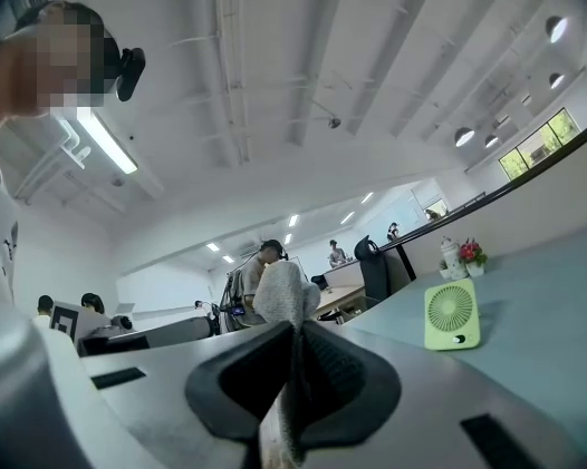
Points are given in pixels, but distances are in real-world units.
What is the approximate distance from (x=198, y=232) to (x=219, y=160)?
1298mm

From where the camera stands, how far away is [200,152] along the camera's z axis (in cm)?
235.1

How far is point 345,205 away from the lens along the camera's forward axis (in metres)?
5.203

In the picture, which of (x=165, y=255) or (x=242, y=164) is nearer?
(x=165, y=255)

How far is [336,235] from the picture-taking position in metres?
5.525

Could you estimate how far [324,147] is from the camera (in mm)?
3246

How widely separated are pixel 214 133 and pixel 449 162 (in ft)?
21.125

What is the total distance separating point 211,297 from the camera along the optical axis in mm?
5051

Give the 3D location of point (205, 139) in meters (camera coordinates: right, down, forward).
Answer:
(-1.337, -1.434, 2.193)

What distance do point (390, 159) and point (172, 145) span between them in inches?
171.42

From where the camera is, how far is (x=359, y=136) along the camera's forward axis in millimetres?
3498

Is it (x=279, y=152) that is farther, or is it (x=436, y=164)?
(x=436, y=164)

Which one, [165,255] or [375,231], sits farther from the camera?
[375,231]

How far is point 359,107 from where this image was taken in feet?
9.229

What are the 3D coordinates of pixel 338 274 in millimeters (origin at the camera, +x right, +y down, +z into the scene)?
(575, 516, 2059)

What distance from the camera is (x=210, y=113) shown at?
1.876 m

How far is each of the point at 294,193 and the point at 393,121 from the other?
3.216 meters
